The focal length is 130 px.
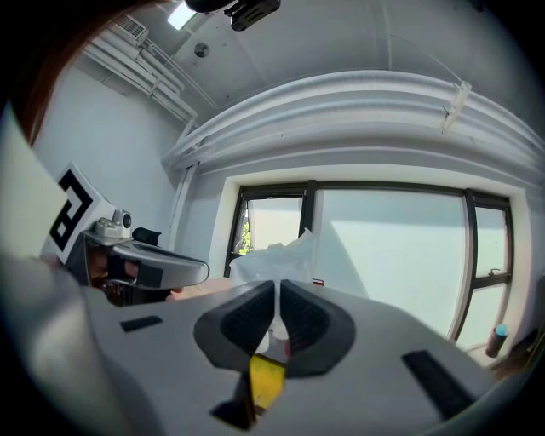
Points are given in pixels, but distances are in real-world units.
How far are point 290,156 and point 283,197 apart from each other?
43.8cm

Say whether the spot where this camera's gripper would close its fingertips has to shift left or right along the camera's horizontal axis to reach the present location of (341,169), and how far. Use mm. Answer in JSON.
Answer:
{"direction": "right", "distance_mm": 525}

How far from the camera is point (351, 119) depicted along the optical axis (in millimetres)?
642

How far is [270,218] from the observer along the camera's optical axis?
5.161 feet

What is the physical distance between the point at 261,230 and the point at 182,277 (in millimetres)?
1518

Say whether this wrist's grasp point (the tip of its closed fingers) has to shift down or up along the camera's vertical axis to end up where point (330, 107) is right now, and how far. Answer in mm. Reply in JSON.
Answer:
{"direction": "up", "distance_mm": 731}

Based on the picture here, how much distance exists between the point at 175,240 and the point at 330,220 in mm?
1965

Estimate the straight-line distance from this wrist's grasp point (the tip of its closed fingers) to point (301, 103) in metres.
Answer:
1.012

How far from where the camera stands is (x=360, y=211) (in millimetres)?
1020

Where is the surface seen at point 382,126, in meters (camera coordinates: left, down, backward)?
(-0.755, -0.630, -0.636)

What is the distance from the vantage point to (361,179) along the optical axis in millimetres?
989

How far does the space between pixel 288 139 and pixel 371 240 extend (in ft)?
3.710

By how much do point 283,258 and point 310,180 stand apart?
1211 millimetres

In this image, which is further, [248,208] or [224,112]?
[248,208]

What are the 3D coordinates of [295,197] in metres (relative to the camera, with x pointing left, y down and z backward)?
(-0.212, -0.193, -1.387)

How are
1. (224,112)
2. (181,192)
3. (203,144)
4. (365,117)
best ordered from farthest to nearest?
1. (181,192)
2. (203,144)
3. (224,112)
4. (365,117)

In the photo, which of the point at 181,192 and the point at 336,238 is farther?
the point at 181,192

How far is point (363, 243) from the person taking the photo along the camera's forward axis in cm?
95.6

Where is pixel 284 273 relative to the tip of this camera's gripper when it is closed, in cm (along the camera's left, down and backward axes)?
(-1.5, 0.0, -0.5)

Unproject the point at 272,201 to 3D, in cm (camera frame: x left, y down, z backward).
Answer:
(3.4, -17.7, -158.0)

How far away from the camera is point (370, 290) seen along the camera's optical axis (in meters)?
0.835

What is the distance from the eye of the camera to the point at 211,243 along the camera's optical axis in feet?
4.158

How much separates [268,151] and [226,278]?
4.277ft

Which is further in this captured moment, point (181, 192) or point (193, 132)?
point (181, 192)

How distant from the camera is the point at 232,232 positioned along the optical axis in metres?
1.500

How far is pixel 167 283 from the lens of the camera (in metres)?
0.091

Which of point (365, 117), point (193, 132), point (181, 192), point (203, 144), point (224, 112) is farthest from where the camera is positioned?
point (181, 192)
